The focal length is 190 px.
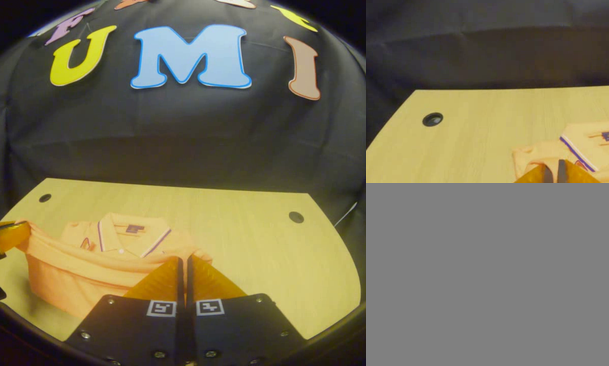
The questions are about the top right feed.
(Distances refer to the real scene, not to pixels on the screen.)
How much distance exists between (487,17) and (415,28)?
248mm

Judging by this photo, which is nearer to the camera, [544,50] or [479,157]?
[479,157]

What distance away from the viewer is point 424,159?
1.154ft

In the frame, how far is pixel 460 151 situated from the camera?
0.363m

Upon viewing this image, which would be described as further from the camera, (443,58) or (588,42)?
(443,58)

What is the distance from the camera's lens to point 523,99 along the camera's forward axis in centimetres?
48.7

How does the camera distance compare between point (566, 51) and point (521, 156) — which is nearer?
point (521, 156)

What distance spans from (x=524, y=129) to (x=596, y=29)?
1.097 ft

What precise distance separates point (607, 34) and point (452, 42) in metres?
0.436

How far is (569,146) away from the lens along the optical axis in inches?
11.79

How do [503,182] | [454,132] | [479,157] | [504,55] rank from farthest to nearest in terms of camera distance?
[504,55], [454,132], [479,157], [503,182]

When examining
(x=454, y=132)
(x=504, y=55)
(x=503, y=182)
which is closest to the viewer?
(x=503, y=182)

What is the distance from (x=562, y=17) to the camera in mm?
412

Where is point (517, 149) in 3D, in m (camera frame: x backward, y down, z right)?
(-0.332, 0.120, 0.048)

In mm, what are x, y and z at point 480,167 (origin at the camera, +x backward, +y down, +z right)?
(-314, 150, -22)

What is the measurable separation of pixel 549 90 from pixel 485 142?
0.245m

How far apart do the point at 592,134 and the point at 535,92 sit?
0.229 metres

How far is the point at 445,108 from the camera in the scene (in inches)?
20.32

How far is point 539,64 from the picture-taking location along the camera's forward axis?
19.58 inches

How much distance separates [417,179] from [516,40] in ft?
1.421

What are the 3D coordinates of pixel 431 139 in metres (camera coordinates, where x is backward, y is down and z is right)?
(-0.408, 0.120, -0.133)

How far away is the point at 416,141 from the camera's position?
0.410 metres

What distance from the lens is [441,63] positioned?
1.926ft
